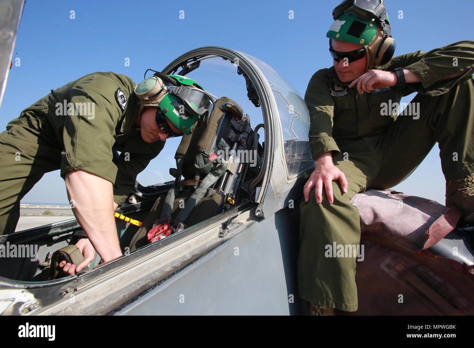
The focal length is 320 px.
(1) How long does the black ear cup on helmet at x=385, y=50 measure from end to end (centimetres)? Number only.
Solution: 11.1
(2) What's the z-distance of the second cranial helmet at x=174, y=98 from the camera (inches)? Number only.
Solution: 45.2
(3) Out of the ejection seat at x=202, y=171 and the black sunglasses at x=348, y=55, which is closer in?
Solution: black sunglasses
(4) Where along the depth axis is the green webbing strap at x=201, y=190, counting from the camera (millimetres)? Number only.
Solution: 1350
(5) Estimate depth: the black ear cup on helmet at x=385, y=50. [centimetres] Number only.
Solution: 111.5
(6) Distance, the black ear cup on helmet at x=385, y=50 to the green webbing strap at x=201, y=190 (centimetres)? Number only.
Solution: 86.7
